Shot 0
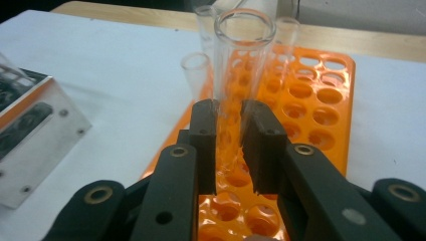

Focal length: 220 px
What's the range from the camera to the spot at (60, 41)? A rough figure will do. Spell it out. Fifteen inches.
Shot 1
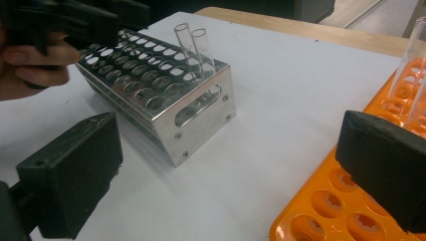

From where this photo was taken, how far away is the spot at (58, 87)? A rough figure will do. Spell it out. Sixteen inches.
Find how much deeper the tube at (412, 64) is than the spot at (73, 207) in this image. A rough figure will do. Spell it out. Four inches.
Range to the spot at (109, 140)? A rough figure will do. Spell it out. Three inches.
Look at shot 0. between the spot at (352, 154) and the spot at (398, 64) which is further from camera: The spot at (398, 64).
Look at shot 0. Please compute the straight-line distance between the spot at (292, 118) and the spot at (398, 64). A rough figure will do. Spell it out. Eight inches.
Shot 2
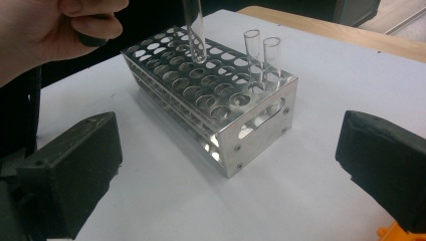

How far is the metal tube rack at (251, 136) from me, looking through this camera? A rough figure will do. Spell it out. Eight inches.
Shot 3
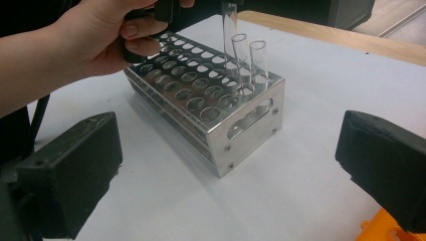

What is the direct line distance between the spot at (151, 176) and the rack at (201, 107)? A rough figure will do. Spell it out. Four inches.
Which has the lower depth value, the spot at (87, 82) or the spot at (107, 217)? The spot at (107, 217).
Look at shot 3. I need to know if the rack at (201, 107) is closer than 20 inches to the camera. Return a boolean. True
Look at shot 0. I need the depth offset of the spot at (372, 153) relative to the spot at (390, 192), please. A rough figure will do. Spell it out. Five inches.
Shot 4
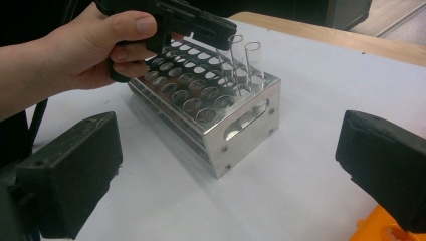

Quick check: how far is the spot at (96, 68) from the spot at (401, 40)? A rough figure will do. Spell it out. Seventy-eight inches.
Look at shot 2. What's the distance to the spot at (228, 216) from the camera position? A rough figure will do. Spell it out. Eight inches.
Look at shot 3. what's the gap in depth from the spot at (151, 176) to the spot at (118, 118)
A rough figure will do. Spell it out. Four inches.
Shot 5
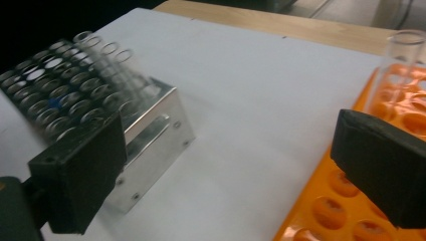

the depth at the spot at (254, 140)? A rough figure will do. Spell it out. Nine inches.
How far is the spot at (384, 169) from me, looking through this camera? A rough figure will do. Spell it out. Three inches.
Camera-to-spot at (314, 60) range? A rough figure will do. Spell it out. Eleven inches.
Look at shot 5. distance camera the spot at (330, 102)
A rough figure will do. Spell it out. Nine inches.
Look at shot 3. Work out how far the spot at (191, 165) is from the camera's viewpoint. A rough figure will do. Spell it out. Ten inches.
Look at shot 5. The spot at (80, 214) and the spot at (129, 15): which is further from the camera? The spot at (129, 15).
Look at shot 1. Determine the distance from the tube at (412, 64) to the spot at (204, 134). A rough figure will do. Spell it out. Seven inches.
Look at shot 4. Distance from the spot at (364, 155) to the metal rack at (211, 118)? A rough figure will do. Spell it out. Five inches.
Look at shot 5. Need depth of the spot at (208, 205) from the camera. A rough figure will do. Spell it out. Eight inches.
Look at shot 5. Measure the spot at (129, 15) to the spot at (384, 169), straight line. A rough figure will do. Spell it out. Twenty-three inches.
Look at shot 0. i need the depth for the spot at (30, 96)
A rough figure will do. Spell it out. Seven inches.
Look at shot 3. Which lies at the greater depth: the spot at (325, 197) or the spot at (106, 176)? The spot at (325, 197).
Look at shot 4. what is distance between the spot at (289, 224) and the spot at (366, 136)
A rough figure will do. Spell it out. Six inches.
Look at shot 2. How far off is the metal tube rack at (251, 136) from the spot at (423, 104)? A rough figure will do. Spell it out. Eight inches.
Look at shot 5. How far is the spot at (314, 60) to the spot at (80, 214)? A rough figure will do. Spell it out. Twelve inches.
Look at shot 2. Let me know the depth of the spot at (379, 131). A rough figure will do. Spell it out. Three inches.
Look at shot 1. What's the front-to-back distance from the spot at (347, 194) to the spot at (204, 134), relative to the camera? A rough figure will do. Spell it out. Four inches.
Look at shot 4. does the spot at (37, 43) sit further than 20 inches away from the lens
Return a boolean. False
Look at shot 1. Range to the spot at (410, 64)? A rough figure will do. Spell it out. Six inches.
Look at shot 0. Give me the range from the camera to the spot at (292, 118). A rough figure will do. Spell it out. Seven inches.
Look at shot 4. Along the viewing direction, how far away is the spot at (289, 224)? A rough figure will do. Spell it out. Eight inches.
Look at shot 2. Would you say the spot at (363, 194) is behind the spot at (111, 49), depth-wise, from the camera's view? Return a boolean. False
